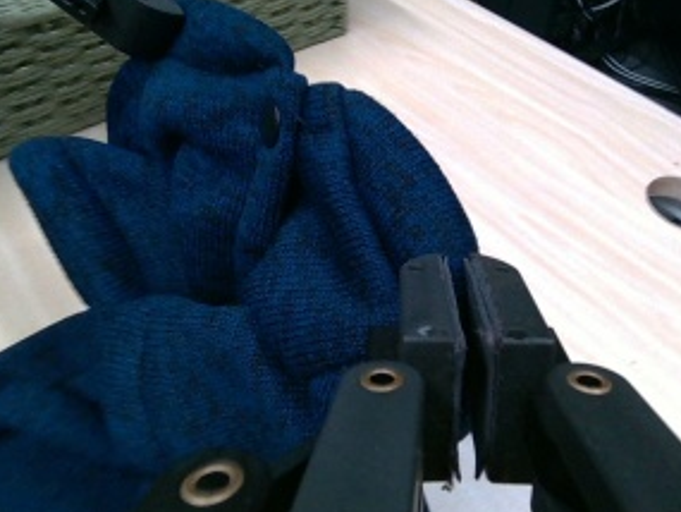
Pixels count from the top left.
- In this picture, how far from the camera is the surface at x=605, y=269? (Unit: cm) Tell me briefly.
- Roughly 27.6 centimetres.
- What's the camera depth reading for the surface at x=254, y=32? (Unit: cm) Tell me briefly.
- Looks like 15.4 centimetres.
- The surface at x=48, y=429 closer than the surface at x=309, y=159?
- No.
- From where the camera sits, does the surface at x=87, y=223 lie nearer than the surface at x=266, y=290?
- No.
- Estimate the camera's range to the surface at x=125, y=39. (Unit: cm) Tell me briefly.
- About 16.3 centimetres from the camera.
- Roughly how far is the surface at x=605, y=269 from the surface at x=254, y=32 in the actual scene? (Unit: cm) Tell me briefly.
- 22.4 centimetres or so.
